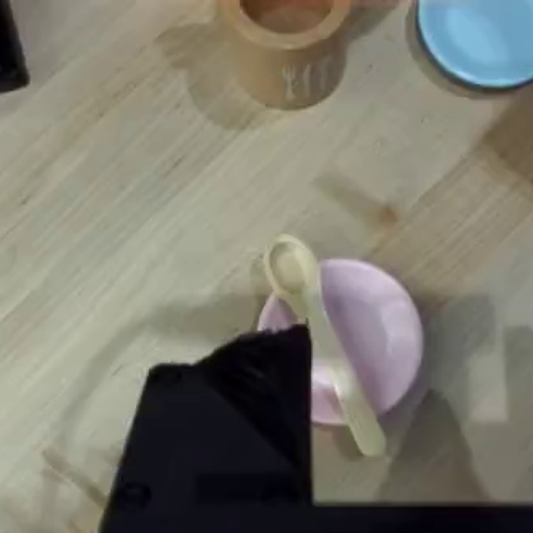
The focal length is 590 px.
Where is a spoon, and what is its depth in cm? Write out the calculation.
Pixel: (290, 261)
Endpoints: (277, 239), (383, 452)
Span in the image = √((383 − 277)² + (452 − 239)²) = 238 px
Real span ≈ 11.1 cm
Depth = focal length × real span ÷ span in the image = 590 × 11.1 ÷ 238 = 27.5 cm
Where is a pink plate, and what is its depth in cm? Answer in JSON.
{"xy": [370, 307], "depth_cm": 29.1}
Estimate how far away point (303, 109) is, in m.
0.31
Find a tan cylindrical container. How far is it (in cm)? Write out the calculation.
Pixel: (302, 55)
Endpoints: (234, 54), (344, 54)
Span in the image = 344 − 234 = 110 px
Real span ≈ 5.2 cm
Depth = focal length × real span ÷ span in the image = 590 × 5.2 ÷ 110 = 27.9 cm
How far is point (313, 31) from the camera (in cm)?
25.5
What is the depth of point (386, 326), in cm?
28.9
